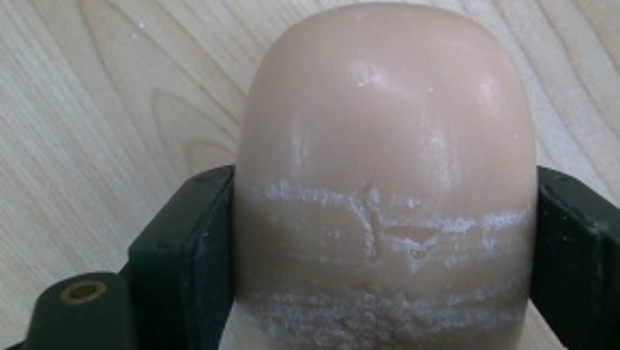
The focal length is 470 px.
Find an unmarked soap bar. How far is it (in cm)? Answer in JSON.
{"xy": [385, 211], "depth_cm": 7.5}
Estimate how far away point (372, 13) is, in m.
0.081
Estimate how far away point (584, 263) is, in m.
0.075
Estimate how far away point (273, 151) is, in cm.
7.9
